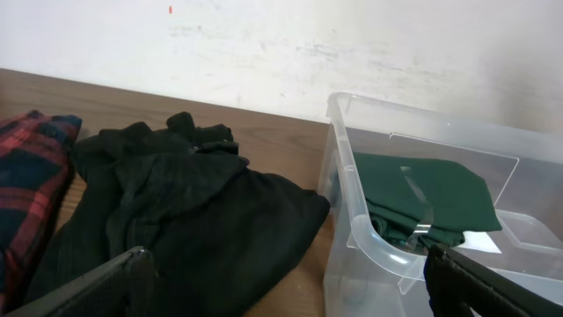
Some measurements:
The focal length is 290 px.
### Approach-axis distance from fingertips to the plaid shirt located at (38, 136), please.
Roughly 22.8 centimeters.

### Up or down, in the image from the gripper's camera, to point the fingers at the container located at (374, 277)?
Down.

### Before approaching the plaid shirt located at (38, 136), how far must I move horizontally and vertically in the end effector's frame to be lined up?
Left: 27.8 centimeters / down: 4.6 centimeters.

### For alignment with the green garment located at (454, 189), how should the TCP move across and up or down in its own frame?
Right: 20.6 centimeters / down: 11.0 centimeters.

